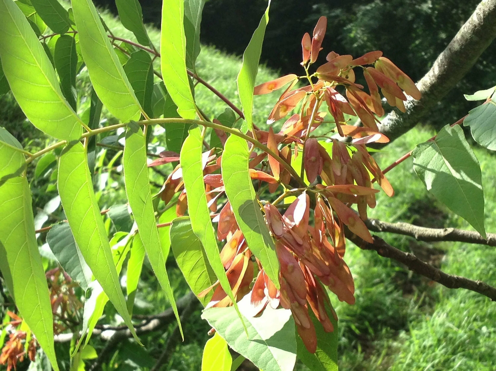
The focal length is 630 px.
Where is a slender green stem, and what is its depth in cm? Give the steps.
Location: (178, 120)
Edges: (26, 160), (295, 172)
Span in pixels = √((295 − 26)² + (172 − 160)²) = 269 px
Actual span ≈ 17.7 cm
Distance from the camera = focal length × actual span / span in pixels = 630 × 17.7 / 269 = 41.5 cm
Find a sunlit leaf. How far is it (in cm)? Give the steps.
Location: (144, 206)
Edges: (128, 126), (181, 333)
Span in pixels = √((181 − 128)² + (333 − 126)²) = 214 px
Actual span ≈ 13.3 cm
Distance from the camera = focal length × actual span / span in pixels = 630 × 13.3 / 214 = 39.2 cm
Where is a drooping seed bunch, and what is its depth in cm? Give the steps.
Location: (316, 197)
Edges: (257, 314), (351, 56)
Span in pixels = √((351 − 257)² + (314 − 56)²) = 275 px
Actual span ≈ 20.9 cm
Distance from the camera = focal length × actual span / span in pixels = 630 × 20.9 / 275 = 47.9 cm
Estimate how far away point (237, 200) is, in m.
0.377
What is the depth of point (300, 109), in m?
0.519
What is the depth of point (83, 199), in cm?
39.4
